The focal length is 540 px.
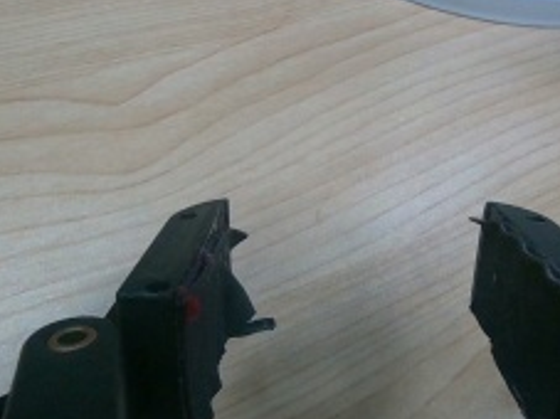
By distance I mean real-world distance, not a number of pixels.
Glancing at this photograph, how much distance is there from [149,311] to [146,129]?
9.4 cm

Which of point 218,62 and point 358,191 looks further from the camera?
point 218,62

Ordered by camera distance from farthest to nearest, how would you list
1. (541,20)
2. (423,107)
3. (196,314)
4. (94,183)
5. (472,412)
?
1. (541,20)
2. (423,107)
3. (94,183)
4. (472,412)
5. (196,314)

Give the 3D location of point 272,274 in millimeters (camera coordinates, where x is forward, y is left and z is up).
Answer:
(133, 2, -16)

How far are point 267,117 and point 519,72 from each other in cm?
8.8

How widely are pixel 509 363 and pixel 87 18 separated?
0.530 ft

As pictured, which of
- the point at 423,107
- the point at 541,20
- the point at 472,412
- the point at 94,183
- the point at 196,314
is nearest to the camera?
the point at 196,314

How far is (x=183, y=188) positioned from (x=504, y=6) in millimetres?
130

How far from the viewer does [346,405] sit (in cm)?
11.6

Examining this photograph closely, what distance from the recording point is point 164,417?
0.241ft

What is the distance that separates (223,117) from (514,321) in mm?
102

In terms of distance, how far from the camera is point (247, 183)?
0.482ft

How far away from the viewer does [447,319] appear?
12.9 centimetres

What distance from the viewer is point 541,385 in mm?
77

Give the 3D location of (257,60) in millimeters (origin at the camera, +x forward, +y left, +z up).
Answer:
(173, 7, 47)

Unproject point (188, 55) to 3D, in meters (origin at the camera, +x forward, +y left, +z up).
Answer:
(0.172, 0.028, 0.048)

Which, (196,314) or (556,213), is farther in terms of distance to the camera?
(556,213)

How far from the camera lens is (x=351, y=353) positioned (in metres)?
0.12

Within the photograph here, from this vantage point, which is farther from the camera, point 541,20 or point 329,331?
point 541,20

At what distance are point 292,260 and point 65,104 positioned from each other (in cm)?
8.1

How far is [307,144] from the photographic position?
15.5 centimetres

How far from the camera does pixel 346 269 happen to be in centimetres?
13.4

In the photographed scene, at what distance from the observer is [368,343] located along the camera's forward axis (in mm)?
124
